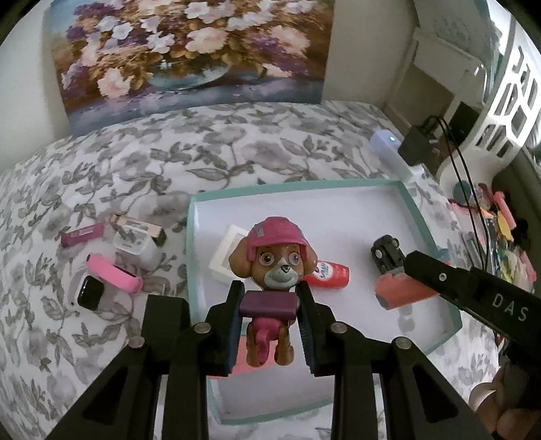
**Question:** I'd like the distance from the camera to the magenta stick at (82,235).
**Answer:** The distance between the lens and the magenta stick at (82,235) is 8.2 inches.

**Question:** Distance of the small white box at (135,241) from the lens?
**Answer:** The small white box at (135,241) lies at roughly 7.2 inches from the camera.

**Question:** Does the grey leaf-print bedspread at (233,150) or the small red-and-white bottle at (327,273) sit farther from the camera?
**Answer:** Out of the grey leaf-print bedspread at (233,150) and the small red-and-white bottle at (327,273), the one further from the camera is the grey leaf-print bedspread.

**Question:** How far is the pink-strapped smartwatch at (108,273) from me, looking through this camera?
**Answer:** From the lens, the pink-strapped smartwatch at (108,273) is about 6.2 inches away.

